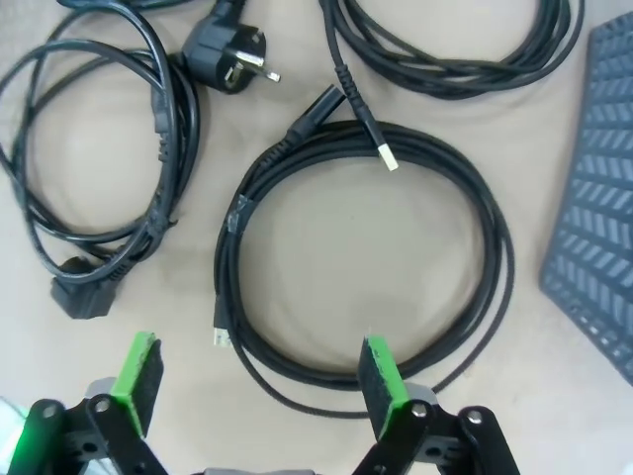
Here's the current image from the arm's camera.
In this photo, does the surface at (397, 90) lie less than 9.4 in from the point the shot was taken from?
yep
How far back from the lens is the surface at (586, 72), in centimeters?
16.9 cm
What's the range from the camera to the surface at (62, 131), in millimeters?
185 mm
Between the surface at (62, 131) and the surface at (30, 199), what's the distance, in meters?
0.053 m
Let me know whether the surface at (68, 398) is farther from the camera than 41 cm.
nope
